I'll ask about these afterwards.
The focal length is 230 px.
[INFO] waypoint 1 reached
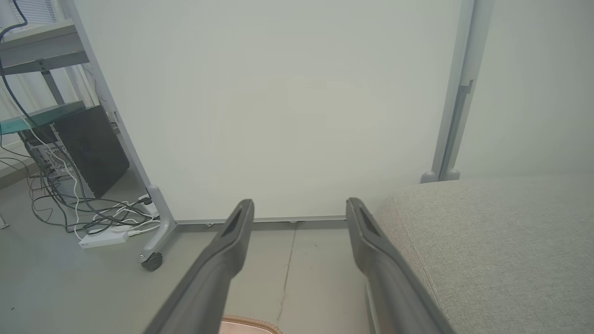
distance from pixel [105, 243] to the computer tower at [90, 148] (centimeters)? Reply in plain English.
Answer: 71.9 cm
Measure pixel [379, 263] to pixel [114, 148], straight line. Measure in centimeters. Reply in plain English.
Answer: approx 198.7 cm
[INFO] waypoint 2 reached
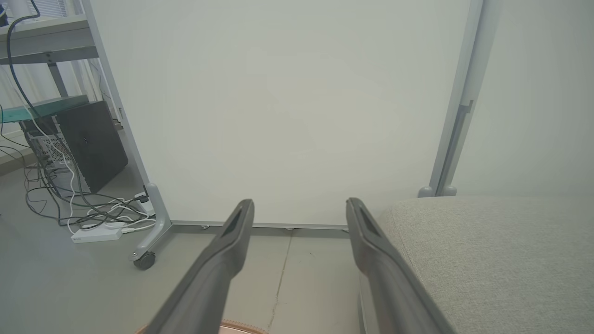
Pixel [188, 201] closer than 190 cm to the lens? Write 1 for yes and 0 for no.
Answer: 1
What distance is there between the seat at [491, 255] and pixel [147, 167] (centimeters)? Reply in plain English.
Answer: About 92.8 cm apart.
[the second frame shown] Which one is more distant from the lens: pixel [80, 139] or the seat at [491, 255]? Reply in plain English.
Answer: pixel [80, 139]
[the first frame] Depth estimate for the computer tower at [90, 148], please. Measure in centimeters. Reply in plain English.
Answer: Estimated at 129.9 cm.
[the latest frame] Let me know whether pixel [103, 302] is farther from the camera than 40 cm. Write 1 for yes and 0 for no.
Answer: 1
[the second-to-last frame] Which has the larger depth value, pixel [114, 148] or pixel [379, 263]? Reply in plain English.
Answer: It would be pixel [114, 148].
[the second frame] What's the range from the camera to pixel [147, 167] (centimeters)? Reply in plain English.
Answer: Looks like 78.0 cm.
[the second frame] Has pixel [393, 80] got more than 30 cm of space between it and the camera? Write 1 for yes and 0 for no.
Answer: 1
